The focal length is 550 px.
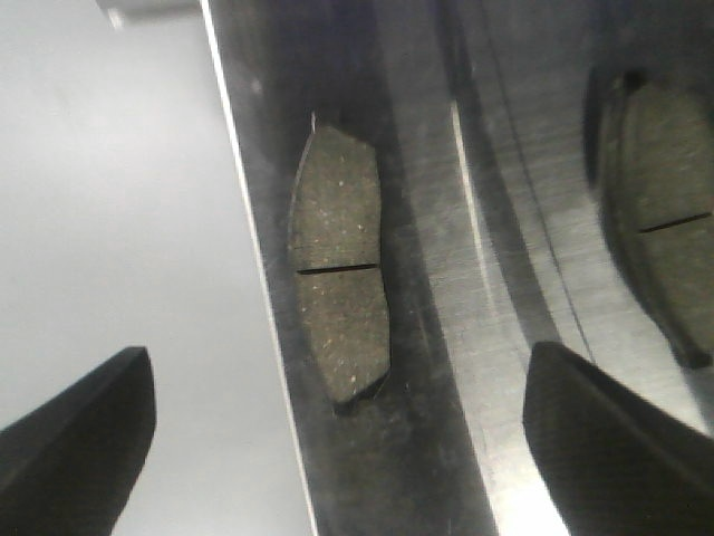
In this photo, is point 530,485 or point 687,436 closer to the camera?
point 687,436

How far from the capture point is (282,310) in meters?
0.20

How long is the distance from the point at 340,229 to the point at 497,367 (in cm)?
7.9

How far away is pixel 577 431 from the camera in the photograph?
0.09 m

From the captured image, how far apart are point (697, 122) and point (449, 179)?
0.307 feet

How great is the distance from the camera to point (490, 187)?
20.9 cm

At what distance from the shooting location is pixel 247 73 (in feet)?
0.69

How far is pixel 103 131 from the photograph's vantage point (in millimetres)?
959

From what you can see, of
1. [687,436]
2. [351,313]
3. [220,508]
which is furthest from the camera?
[220,508]

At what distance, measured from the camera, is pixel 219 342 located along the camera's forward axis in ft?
3.04

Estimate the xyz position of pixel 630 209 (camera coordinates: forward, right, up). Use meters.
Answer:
(0.203, 0.105, 0.013)

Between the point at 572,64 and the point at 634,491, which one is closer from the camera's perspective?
the point at 634,491

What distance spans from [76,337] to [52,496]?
0.94 m

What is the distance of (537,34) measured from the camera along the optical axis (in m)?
0.21

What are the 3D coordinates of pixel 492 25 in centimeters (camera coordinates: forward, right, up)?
(21.2, 5.7, 8.4)

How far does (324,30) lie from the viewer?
0.21m

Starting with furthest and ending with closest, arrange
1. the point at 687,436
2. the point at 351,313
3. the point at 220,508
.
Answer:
the point at 220,508 → the point at 351,313 → the point at 687,436

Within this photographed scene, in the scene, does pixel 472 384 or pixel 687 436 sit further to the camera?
pixel 472 384

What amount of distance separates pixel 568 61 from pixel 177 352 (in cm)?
83.2

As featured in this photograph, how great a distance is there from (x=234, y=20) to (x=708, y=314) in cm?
20.5

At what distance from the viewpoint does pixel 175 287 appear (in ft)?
3.05

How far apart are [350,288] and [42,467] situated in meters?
0.13

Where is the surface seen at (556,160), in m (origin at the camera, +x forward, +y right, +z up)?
(0.209, 0.081, 0.032)
